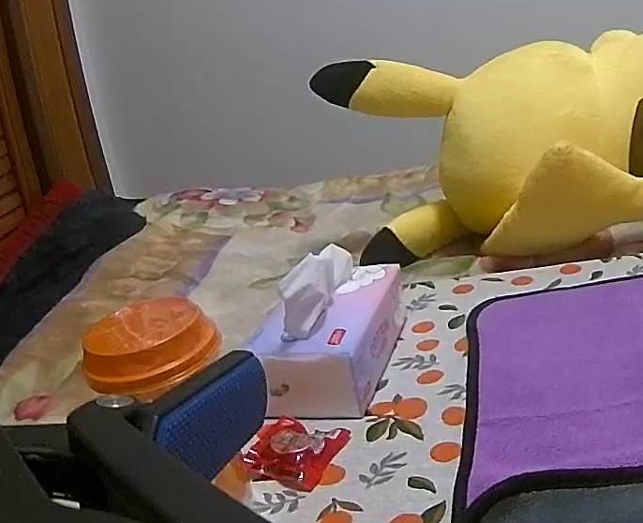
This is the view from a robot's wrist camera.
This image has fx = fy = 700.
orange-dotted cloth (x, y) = (427,362)
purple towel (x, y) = (637,362)
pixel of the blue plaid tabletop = No blue plaid tabletop visible.
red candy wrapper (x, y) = (292,451)
